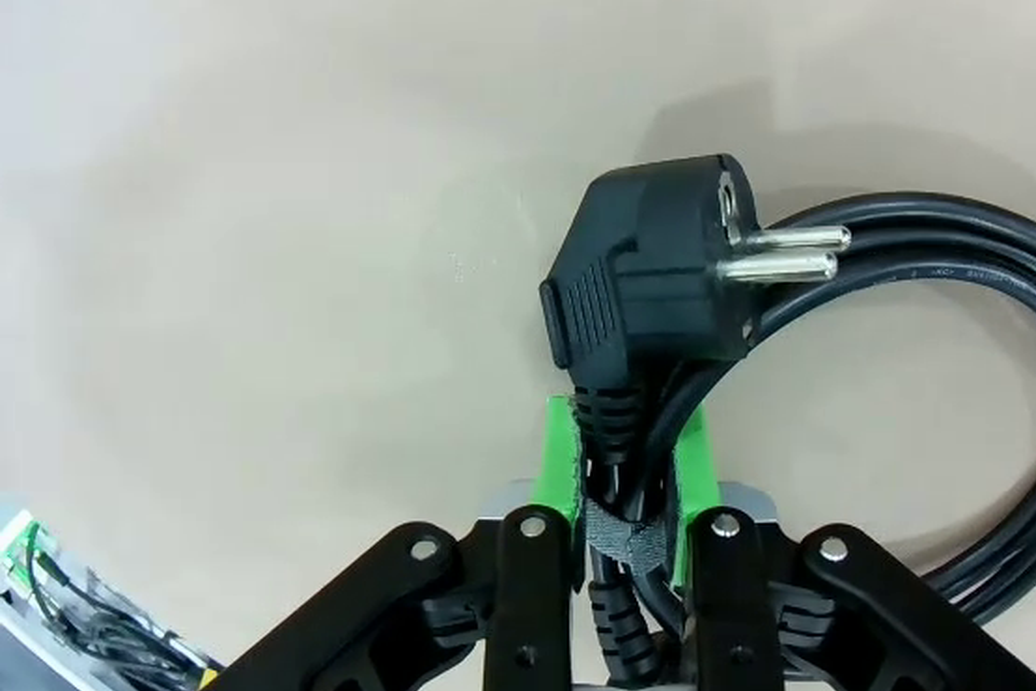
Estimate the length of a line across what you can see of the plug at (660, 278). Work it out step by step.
True span ~ 3.9 cm
Opposite edges: (585, 194), (733, 360)
Span in pixels = sqrt((733 - 585)**2 + (360 - 194)**2) = 222 px
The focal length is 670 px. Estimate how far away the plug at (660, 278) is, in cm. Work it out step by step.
Distance = focal length * true span / span in pixels = 670 * 3.9 / 222 = 11.8 cm
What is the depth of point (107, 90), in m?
0.149
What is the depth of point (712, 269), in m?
0.108
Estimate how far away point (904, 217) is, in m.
0.135
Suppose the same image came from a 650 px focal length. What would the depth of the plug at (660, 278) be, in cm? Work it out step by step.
Distance = focal length * true span / span in pixels = 650 * 3.9 / 222 = 11.4 cm
